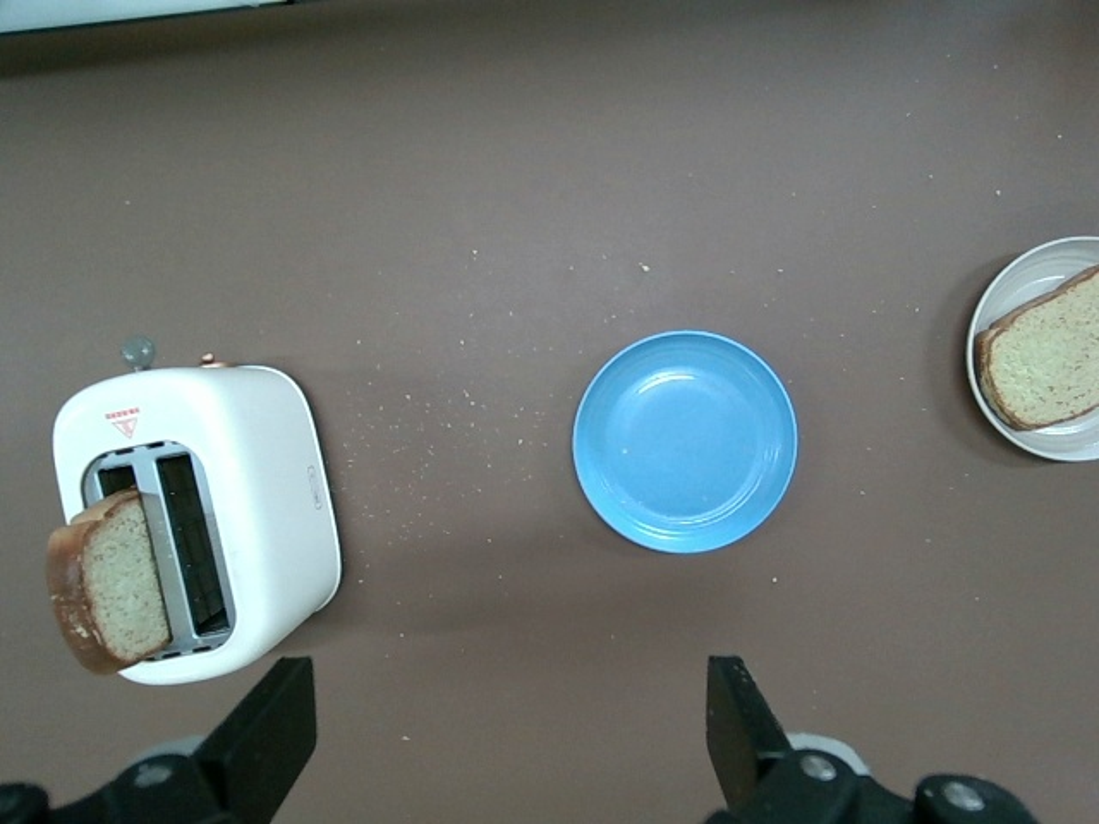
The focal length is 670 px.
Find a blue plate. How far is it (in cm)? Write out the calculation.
Pixel: (686, 440)
Edge pixels: (572, 442), (797, 442)
Apparent size = 797 - 572 = 225 px
True size: about 19.8 cm
Depth = focal length * true size / apparent size = 670 * 19.8 / 225 = 59.0 cm
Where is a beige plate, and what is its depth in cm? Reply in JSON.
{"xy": [1032, 438], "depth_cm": 59.3}
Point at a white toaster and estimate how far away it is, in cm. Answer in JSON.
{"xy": [258, 464], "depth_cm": 48.2}
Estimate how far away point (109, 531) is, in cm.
42.3
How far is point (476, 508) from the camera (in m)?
0.62
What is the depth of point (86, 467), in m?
0.45
